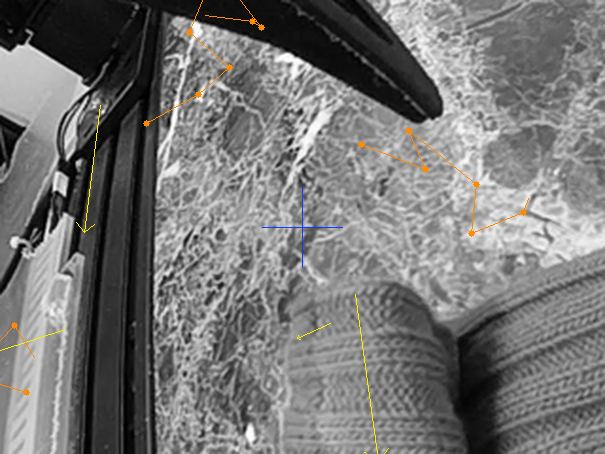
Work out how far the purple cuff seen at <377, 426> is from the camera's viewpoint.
0.085 meters
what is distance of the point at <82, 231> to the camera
0.327 meters
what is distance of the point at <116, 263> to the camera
0.266 meters
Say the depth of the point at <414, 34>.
0.179 meters
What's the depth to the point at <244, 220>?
0.200 meters
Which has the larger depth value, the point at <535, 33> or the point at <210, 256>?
the point at <210, 256>
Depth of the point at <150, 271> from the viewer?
0.235 meters
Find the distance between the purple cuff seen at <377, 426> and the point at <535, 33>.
0.103 meters
